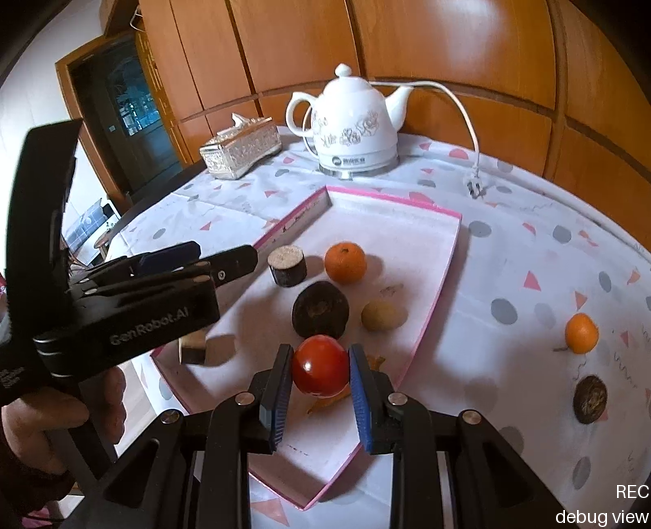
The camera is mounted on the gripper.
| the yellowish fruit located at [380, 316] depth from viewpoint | 186 millimeters |
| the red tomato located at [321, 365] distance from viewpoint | 106 millimeters |
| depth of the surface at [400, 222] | 282 millimeters |
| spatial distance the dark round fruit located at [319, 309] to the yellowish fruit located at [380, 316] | 47 millimeters |
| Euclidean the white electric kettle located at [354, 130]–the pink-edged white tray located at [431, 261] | 236 millimeters |
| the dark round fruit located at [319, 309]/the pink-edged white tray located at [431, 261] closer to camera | the dark round fruit |
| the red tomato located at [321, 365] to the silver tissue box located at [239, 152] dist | 520 millimeters |
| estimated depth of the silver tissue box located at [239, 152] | 474 millimeters |
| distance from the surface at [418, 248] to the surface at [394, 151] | 234 millimeters |
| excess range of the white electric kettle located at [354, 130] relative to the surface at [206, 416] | 256 millimeters |
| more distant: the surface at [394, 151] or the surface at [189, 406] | the surface at [394, 151] |
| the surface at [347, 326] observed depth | 206 millimeters |
